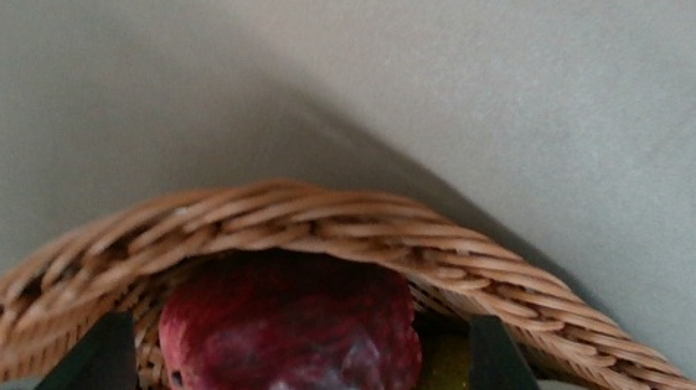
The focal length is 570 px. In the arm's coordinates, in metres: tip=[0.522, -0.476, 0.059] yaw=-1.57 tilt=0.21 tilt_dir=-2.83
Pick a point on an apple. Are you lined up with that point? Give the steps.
Apple: at (290, 376)
Where the gripper would land: (302, 347)
Gap right in the picture ≈ -0.004 m
Gap up in the picture ≈ -0.002 m
Picture right, in the arm's axes = (cos(yaw), sin(yaw)) = (cos(-1.57), sin(-1.57)) = (0.001, -1.000)
Picture up, in the arm's axes = (-sin(yaw), cos(yaw)) = (1.000, 0.001)
Move = gap right × picture right + gap up × picture up = -0.004 × (0.001, -1.000) + (-0.002) × (1.000, 0.001) = (-0.002, 0.004) m
Goal = tip + move = (0.522, -0.476) + (-0.002, 0.004) = (0.520, -0.472) m
Length of the move = √((-0.002)² + 0.004²) = 0.004 m
Lined up (within 0.02 m)? 0.004 < 0.02, so yes
